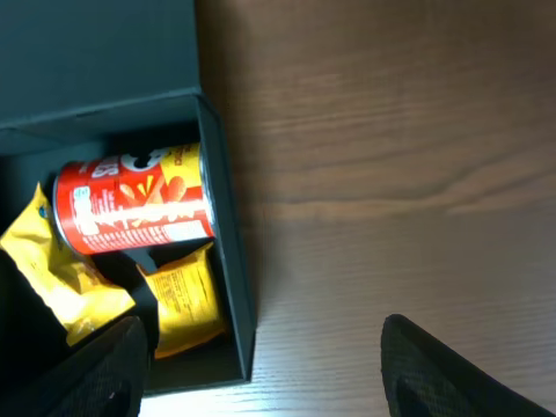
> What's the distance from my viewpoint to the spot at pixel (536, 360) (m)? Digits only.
0.319
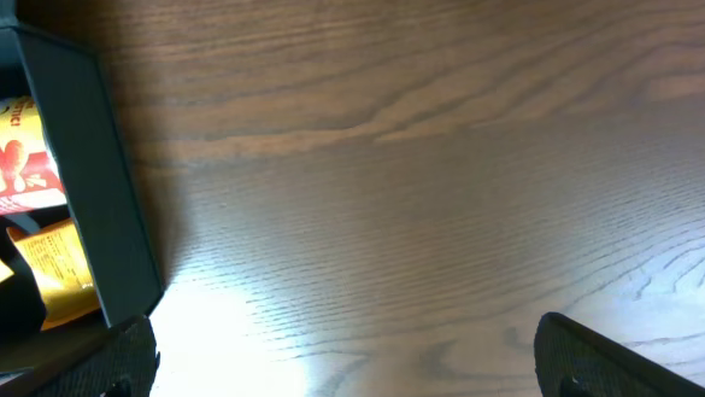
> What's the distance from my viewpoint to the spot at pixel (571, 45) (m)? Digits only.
0.316
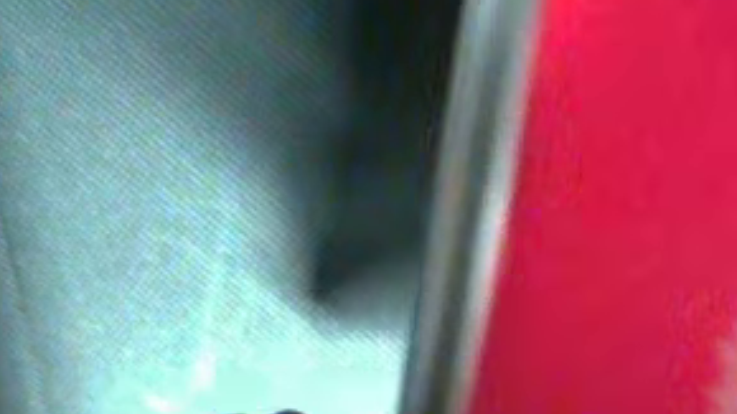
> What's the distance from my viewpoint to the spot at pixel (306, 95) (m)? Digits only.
0.104
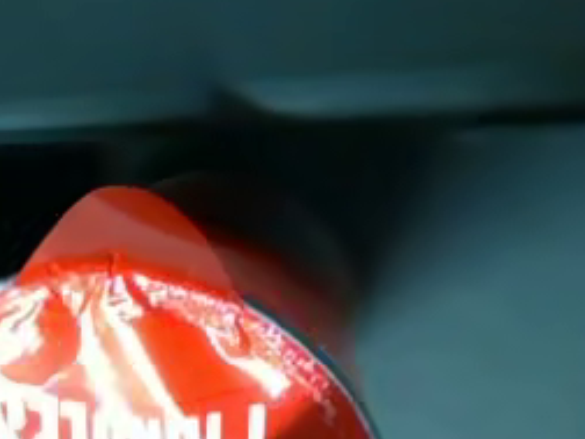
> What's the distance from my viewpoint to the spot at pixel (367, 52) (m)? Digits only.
0.094
